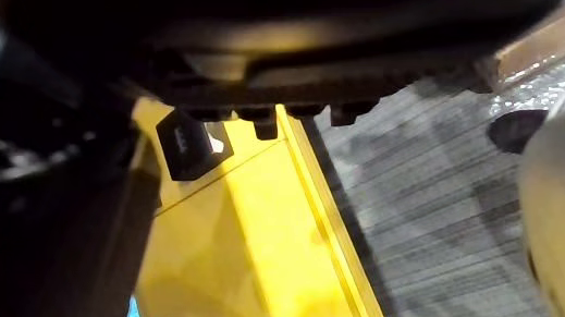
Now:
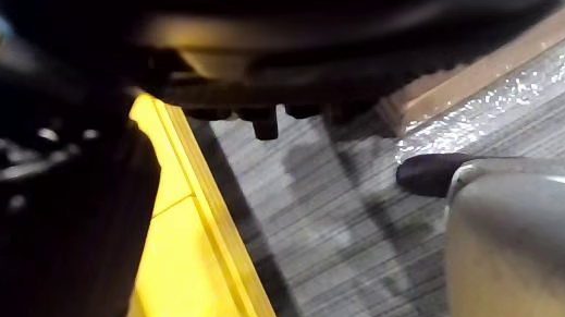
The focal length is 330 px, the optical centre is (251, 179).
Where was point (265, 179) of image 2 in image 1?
[347, 134]
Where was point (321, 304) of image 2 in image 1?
[397, 254]
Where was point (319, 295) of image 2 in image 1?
[396, 245]
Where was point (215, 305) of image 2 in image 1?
[299, 236]
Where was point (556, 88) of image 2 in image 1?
out of view
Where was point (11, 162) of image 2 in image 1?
on the gripper
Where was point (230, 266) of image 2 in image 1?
[315, 204]
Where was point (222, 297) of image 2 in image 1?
[306, 230]
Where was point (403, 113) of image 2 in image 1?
[503, 65]
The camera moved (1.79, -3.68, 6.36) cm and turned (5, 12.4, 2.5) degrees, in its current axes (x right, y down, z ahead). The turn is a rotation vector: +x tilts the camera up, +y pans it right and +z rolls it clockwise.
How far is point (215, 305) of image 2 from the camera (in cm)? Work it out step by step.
Same point in image 1: (299, 236)
Lens distortion: small
With the camera's turn undone = (299, 236) rotated by (-5, -12.4, -2.5) degrees = (231, 265)
Shift in y = 265 - 305 = -40 px
Pixels from centre = 265 - 179 = 86 px
Depth = (focal length * move down - pixels from centre * move ahead) / shift = (330 * (-3.68) - 86 * 6.36) / (-40) = (-1214.4 - 546.96) / (-40) = -1761.36 / (-40) = 44.0 cm
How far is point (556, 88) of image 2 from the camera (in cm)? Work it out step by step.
Same point in image 1: out of view, so can't triangulate
Depth ~ 49.4 cm
